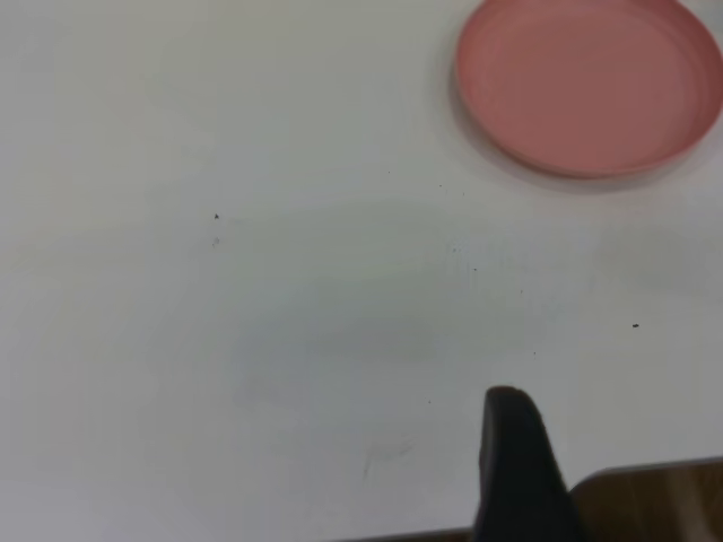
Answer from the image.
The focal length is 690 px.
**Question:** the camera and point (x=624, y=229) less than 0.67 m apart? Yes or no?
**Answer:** yes

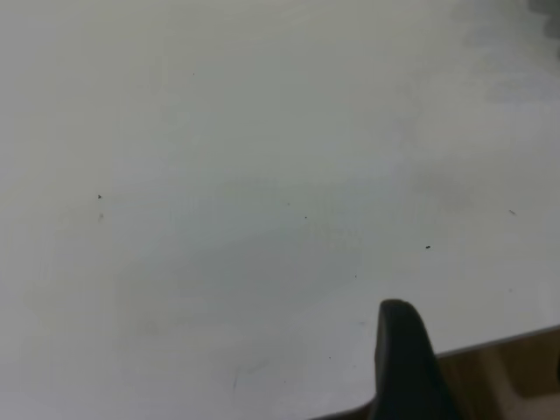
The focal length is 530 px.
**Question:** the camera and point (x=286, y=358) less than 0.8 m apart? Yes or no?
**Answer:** yes

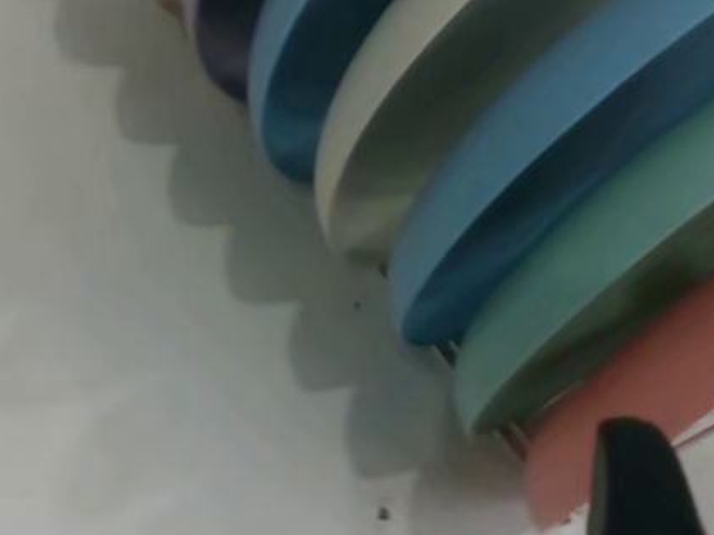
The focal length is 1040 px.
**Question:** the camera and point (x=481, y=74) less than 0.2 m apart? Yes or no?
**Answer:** no

